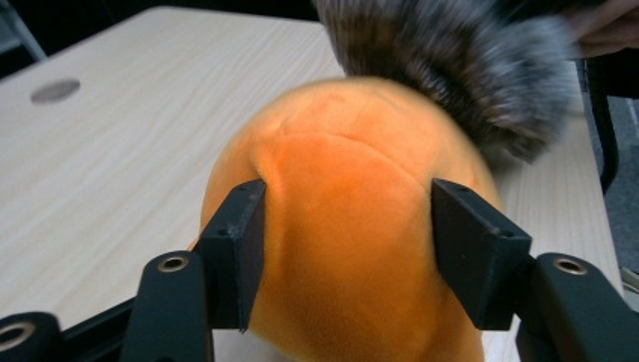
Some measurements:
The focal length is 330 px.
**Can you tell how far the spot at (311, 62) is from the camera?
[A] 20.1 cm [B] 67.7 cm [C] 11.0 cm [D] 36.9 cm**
[D] 36.9 cm

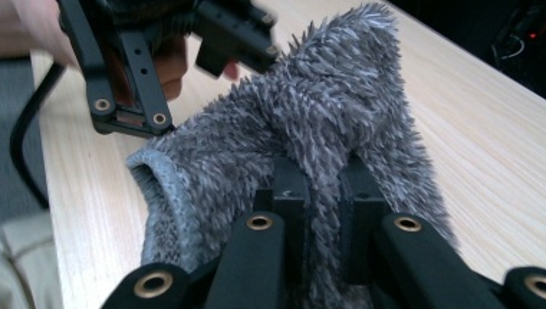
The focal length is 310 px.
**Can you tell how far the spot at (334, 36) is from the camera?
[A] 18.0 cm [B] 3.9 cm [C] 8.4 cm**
[C] 8.4 cm

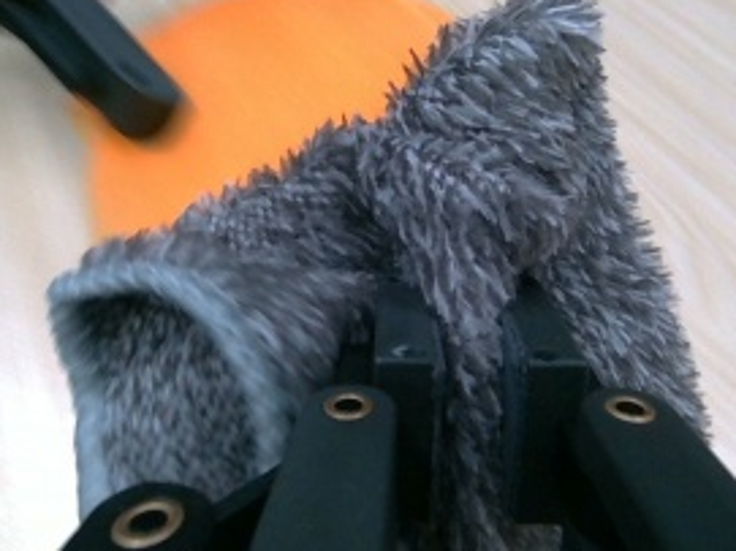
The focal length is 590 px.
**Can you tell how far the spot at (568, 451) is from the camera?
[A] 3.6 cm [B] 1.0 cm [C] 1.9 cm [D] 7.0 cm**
[D] 7.0 cm

